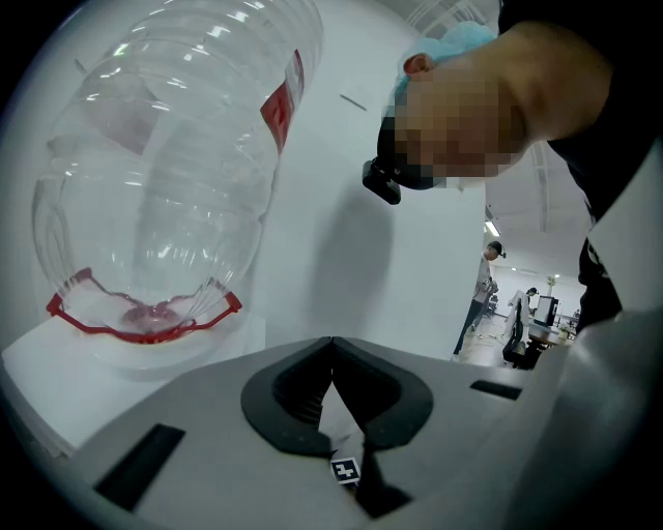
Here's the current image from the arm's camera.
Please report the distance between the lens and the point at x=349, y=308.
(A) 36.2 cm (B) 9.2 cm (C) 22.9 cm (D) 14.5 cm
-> A
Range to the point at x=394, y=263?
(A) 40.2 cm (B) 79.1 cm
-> A
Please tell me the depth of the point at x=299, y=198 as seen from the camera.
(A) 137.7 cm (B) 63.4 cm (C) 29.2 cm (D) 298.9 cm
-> C
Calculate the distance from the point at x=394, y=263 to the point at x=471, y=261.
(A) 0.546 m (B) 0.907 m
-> A
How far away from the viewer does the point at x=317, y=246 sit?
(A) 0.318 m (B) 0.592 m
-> A
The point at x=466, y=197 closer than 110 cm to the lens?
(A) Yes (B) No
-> A
